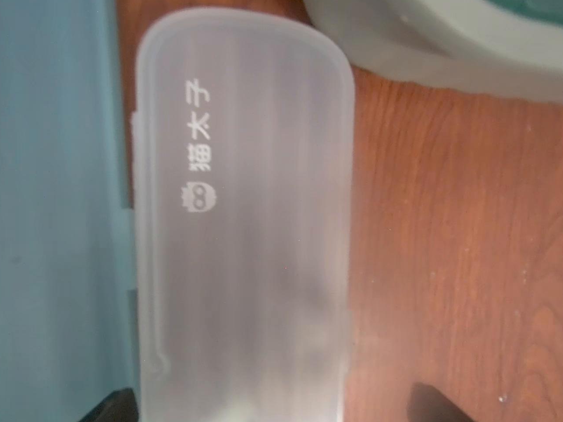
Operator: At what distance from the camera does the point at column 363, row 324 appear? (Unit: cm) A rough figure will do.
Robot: 13
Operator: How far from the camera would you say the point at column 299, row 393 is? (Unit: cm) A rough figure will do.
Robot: 11
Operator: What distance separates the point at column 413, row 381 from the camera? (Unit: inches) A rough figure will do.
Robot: 5
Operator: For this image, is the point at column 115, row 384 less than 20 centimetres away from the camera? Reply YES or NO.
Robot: YES
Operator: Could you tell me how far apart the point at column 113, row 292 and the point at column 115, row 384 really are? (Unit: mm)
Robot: 32
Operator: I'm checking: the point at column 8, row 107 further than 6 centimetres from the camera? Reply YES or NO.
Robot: YES
